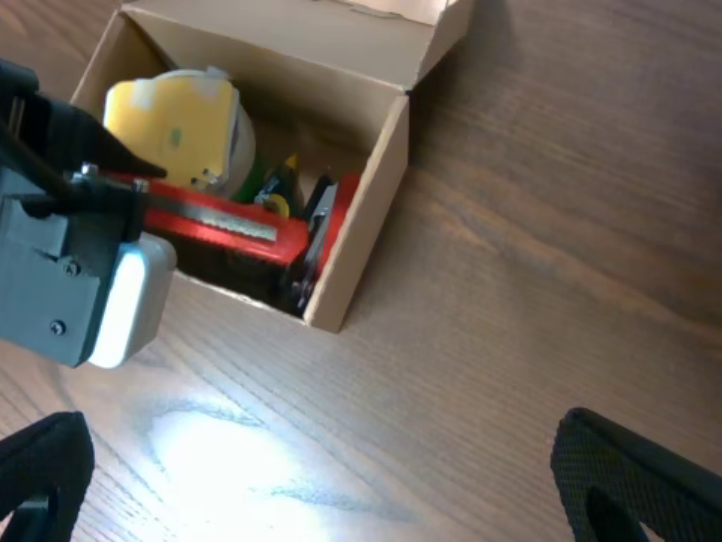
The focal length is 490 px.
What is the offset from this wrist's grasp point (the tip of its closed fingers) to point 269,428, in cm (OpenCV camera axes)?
(-5.5, 7.4, 23.9)

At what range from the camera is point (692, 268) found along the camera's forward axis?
0.327 metres

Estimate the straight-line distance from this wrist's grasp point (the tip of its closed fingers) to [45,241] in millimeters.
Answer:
104

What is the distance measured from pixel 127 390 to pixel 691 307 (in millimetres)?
386

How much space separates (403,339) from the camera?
33.6cm

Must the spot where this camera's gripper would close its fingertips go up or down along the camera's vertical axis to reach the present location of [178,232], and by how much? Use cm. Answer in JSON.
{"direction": "up", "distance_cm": 5.5}

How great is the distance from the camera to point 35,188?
14.4cm

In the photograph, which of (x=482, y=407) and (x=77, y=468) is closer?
(x=77, y=468)

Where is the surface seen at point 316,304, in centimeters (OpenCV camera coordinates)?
(-2.3, 1.7, 25.0)

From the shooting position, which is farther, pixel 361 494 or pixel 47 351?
pixel 361 494

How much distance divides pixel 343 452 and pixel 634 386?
0.188 meters

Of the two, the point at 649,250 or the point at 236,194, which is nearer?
the point at 236,194

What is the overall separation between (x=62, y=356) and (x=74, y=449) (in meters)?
0.073

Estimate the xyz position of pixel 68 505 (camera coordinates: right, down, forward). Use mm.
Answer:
(-53, 43, 84)

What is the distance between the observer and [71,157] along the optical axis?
0.571 ft

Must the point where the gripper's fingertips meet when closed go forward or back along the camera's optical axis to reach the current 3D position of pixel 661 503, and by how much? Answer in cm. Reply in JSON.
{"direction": "back", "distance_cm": 2.5}

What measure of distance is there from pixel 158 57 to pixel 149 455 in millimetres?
282

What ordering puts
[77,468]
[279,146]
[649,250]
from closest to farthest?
[77,468] → [649,250] → [279,146]

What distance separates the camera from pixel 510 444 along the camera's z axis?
0.318 m

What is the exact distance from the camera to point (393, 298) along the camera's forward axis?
1.119 feet

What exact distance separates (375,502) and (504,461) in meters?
0.087

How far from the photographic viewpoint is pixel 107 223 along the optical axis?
0.137 m

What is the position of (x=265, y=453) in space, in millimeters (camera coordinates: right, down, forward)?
(-66, 125, 330)

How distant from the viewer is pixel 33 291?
142mm

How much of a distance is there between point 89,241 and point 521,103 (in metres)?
0.314

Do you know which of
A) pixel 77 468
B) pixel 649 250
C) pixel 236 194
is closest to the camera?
pixel 77 468

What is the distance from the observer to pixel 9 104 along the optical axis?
154 mm
